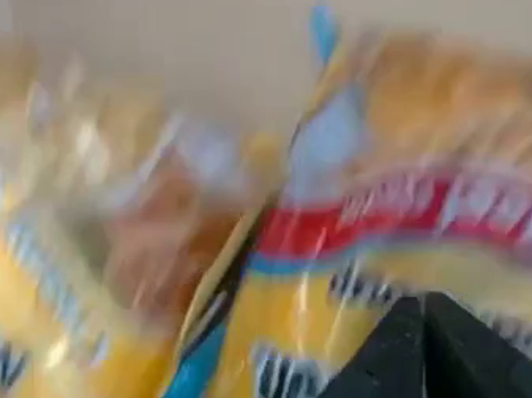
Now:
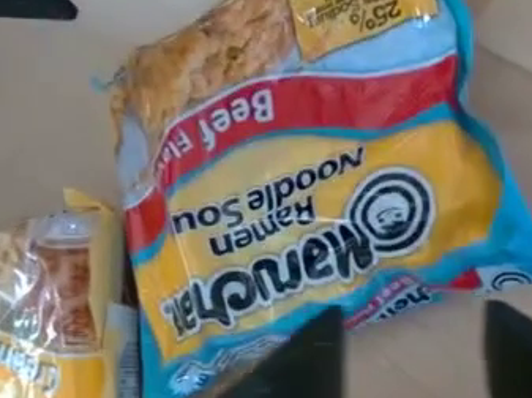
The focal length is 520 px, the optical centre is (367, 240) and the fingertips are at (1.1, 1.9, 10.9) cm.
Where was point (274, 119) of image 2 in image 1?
out of view
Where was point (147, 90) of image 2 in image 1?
[400, 81]
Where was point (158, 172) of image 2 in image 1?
[366, 201]
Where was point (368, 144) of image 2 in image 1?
out of view
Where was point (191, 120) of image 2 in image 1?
[449, 175]
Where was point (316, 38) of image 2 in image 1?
out of view
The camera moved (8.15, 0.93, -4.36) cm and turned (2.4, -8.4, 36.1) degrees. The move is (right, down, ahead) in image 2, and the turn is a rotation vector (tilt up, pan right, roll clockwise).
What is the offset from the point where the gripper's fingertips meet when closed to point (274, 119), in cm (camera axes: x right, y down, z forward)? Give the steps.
Same point in image 1: out of view, so can't triangulate
Estimated depth ≈ 14.5 cm
Right of the camera = (x - centre x) × depth / focal length = (274 - 367) × 14.5 / 520 = -2.6 cm
Down from the camera = (y - centre y) × depth / focal length = (119 - 240) × 14.5 / 520 = -3.4 cm
Offset = (right, down, depth) - fingertips = (-2.6, -3.4, 14.5) - (1.1, 1.9, 10.9) = (-3.7, -5.3, 3.6) cm
Between the fingers? no
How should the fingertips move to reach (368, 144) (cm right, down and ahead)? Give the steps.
Same point in image 1: out of view, so can't triangulate
Estimated depth ≈ 13.3 cm
Right of the camera = (x - centre x) × depth / focal length = (368 - 367) × 13.3 / 520 = 0.0 cm
Down from the camera = (y - centre y) × depth / focal length = (144 - 240) × 13.3 / 520 = -2.5 cm
Offset = (right, down, depth) - fingertips = (0.0, -2.5, 13.3) - (1.1, 1.9, 10.9) = (-1.1, -4.4, 2.4) cm
Between the fingers? no
